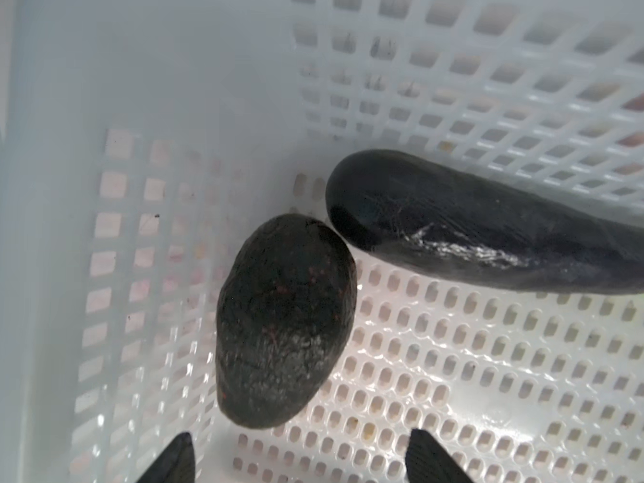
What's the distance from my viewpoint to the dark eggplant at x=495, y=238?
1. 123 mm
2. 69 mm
1. 123 mm
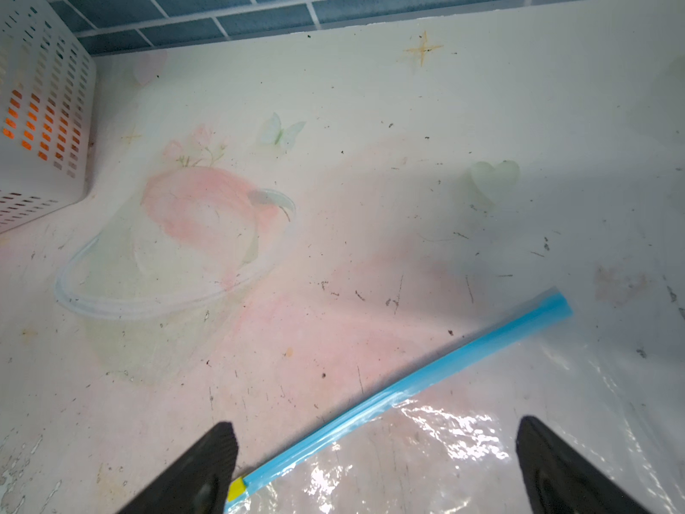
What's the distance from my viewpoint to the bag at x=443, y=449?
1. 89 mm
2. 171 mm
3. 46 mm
2. 171 mm
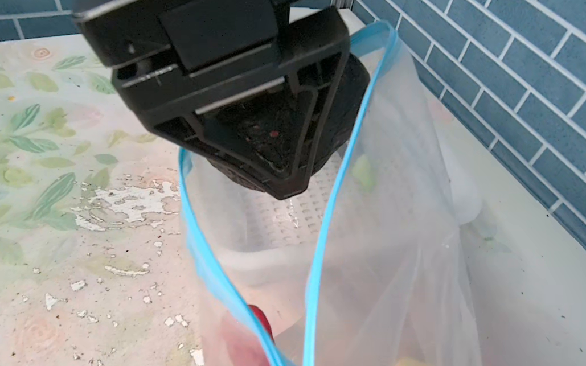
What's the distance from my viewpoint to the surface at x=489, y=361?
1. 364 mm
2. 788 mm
1. 364 mm
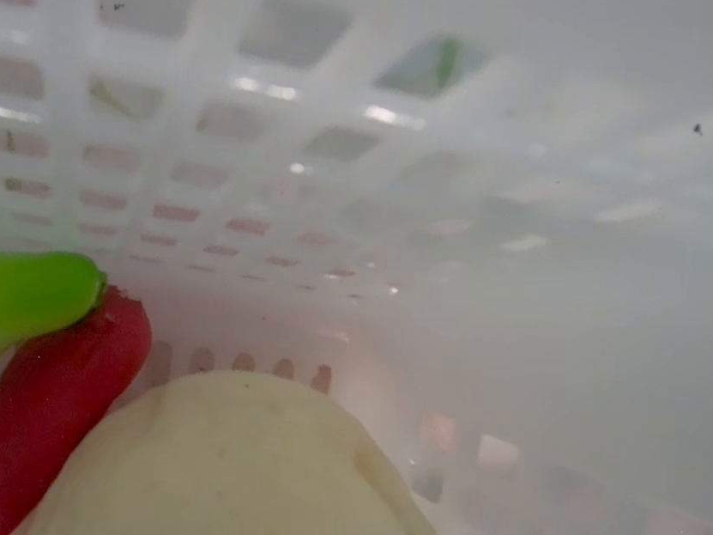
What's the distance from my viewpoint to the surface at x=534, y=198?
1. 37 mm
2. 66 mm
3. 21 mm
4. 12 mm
2. 66 mm
